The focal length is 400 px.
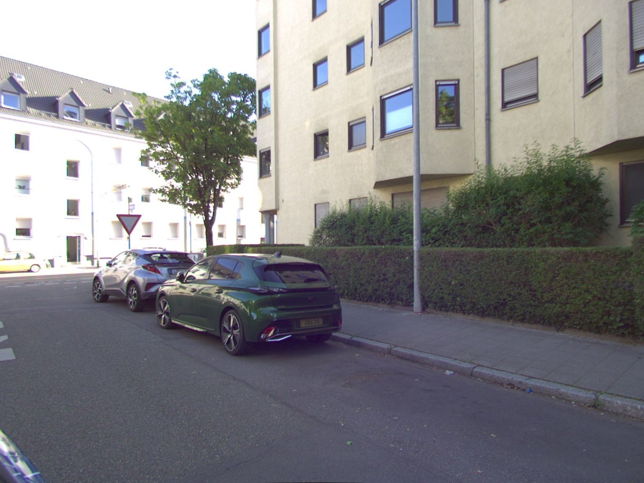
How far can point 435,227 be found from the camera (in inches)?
383

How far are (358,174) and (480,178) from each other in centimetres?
450

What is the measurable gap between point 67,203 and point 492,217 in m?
32.7

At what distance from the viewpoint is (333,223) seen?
40.7 feet

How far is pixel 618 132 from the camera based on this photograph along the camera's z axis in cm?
760

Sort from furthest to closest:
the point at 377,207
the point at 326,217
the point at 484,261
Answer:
the point at 326,217
the point at 377,207
the point at 484,261

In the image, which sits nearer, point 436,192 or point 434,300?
point 434,300

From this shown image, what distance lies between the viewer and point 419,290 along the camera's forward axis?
326 inches

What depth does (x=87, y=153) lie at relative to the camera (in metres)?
32.1

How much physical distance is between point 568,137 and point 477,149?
7.06ft

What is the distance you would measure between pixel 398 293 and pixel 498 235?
237 cm

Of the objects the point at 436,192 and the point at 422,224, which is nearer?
the point at 422,224

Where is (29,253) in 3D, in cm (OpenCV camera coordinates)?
(-1950, 78, 2654)

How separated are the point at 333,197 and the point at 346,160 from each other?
143cm

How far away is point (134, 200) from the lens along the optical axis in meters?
34.7

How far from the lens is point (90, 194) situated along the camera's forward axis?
32.2 meters

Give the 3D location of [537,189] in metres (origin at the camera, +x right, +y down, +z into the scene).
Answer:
(4.07, -0.95, 7.63)

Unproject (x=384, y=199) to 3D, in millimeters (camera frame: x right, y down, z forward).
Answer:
(2034, -1326, 13113)

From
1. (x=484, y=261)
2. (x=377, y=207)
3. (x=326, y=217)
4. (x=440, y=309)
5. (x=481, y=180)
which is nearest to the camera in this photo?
(x=484, y=261)

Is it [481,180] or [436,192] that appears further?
[436,192]

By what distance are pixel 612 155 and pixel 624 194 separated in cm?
83

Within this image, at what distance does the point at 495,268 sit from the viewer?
7144mm

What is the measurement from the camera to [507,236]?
26.6 feet
